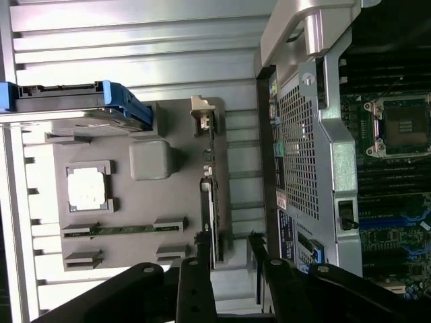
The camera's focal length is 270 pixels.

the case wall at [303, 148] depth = 0.225 metres.
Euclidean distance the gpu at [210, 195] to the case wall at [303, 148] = 0.097 metres.
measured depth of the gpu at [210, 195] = 0.261 metres.
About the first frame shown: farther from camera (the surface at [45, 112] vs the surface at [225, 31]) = The surface at [225, 31].
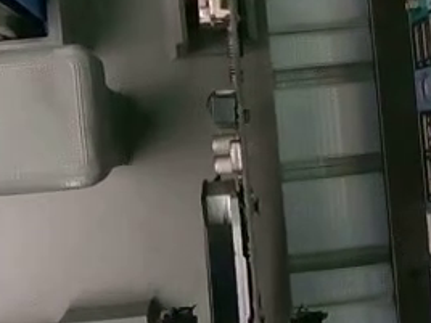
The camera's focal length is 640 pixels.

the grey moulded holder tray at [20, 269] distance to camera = 0.266 metres.
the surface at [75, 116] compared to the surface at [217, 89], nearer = The surface at [75, 116].
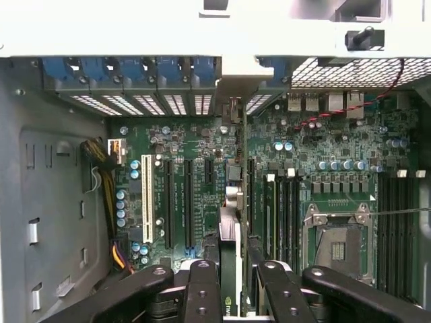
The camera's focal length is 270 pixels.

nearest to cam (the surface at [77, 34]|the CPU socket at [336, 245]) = The surface at [77, 34].
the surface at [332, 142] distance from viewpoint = 0.278 metres.
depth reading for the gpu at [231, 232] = 0.137 metres.
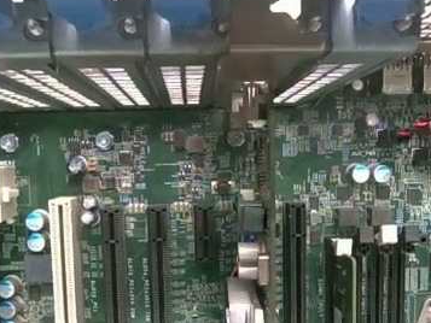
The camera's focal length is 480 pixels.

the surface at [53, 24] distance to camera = 0.105 metres.
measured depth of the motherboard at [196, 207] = 0.206 metres.
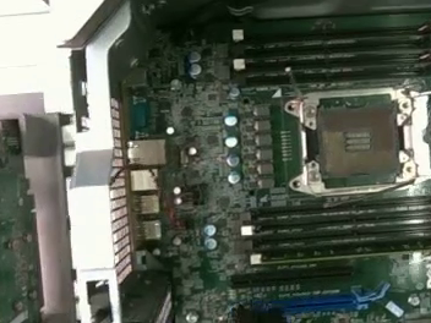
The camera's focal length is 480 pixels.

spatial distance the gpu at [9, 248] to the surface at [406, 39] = 0.310 metres.
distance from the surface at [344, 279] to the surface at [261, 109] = 0.139 metres.
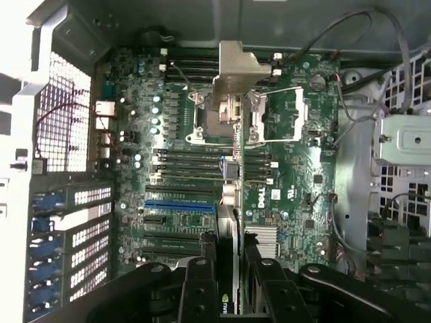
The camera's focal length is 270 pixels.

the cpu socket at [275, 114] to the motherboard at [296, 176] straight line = 0.083 metres.
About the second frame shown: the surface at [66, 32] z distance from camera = 0.229 metres.
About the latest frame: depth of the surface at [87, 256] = 0.286 metres.
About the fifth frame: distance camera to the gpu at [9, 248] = 0.311 metres.
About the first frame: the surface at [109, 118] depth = 0.203 metres.
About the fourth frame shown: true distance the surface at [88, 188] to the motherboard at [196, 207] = 0.049 metres.
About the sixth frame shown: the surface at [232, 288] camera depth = 0.130 metres.
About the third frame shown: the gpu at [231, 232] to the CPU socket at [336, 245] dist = 0.194 metres.
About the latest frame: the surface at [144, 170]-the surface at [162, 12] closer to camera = The surface at [162, 12].
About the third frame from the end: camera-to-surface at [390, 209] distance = 0.215 metres.
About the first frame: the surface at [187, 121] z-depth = 0.333 metres.
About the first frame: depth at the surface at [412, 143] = 0.324 metres.
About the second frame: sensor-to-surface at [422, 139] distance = 0.255 metres.
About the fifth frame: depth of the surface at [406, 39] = 0.349 metres.
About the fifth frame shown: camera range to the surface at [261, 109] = 0.347 metres.
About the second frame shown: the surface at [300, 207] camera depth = 0.275 metres.
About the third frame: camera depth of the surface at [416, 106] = 0.279 metres.
